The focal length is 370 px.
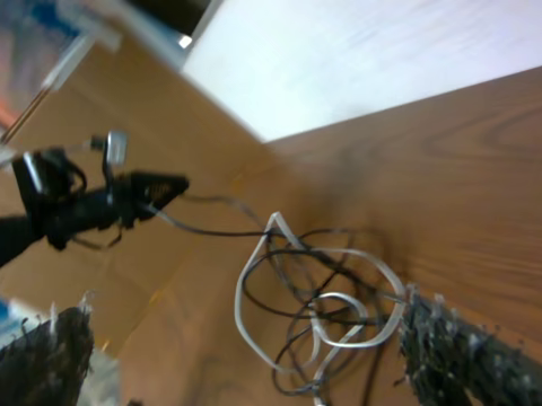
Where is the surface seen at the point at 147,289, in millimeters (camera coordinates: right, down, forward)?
(-378, 264, 1087)

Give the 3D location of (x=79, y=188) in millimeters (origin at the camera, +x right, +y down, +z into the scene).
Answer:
(-274, -20, 499)

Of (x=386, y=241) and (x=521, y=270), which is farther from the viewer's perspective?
(x=386, y=241)

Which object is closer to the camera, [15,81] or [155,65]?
[15,81]

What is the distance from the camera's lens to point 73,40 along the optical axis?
96.1 centimetres

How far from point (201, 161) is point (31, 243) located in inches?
27.89

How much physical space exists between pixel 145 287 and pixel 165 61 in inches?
26.91

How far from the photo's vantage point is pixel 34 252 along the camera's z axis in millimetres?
952

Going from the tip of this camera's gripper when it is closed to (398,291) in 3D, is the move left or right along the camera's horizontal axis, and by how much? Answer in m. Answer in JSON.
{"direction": "right", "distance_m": 0.148}

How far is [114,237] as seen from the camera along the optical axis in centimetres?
103.8

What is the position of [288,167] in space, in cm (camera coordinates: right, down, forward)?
(4.0, -8.7, 90.6)

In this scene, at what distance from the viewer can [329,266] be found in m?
0.536

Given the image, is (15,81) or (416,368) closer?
(416,368)

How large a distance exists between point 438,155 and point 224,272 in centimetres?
49.8

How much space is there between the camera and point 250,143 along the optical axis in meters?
1.197

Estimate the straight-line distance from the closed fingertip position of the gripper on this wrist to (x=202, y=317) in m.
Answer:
0.708

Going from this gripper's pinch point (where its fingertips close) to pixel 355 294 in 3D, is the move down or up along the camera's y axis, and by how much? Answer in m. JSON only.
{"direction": "down", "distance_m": 0.079}

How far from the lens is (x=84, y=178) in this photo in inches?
20.14

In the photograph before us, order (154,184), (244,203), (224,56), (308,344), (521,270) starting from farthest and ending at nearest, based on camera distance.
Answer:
(244,203)
(224,56)
(154,184)
(308,344)
(521,270)

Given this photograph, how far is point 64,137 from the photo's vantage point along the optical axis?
0.963 meters

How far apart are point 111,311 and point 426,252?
0.938 m

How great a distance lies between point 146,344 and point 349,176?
0.665 meters

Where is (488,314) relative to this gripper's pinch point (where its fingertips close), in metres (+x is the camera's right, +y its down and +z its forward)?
(0.194, 0.061, 0.236)

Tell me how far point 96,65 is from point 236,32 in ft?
1.562

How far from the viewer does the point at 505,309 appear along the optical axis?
1.061 ft

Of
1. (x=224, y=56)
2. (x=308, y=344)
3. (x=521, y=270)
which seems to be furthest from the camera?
(x=224, y=56)

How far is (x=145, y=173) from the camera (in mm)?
508
